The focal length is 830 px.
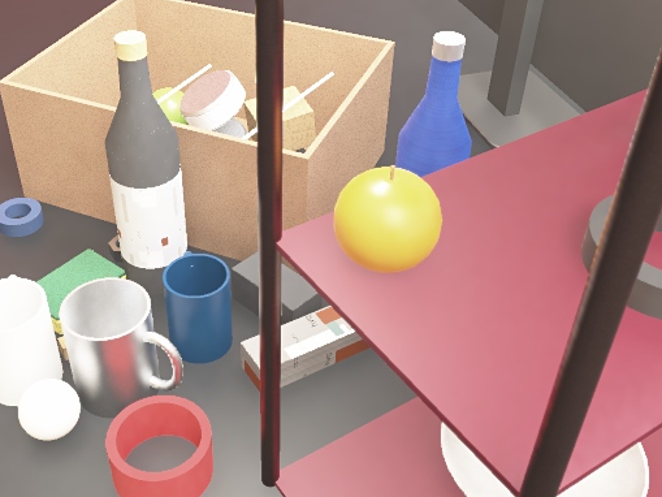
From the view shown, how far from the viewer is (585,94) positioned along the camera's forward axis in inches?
43.54

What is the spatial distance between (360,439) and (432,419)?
75mm

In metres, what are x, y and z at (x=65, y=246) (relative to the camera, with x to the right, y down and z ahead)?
(-0.325, -0.002, 1.000)

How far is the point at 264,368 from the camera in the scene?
657 millimetres

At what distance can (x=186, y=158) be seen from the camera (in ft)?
3.040

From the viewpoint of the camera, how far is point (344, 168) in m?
1.011

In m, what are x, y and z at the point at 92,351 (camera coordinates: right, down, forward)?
(-0.217, 0.094, 0.746)

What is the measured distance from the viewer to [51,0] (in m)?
1.548

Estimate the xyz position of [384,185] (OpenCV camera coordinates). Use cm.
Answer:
(3.3, -4.0, 52.2)

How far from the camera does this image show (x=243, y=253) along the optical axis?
985mm

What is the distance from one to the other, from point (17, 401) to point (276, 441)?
277 mm

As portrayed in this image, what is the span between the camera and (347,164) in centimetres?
102.3

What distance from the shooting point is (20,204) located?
3.387ft

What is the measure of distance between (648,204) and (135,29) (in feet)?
3.426

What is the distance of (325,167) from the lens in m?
0.935
